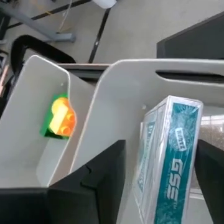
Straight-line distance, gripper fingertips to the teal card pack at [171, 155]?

0.5 in

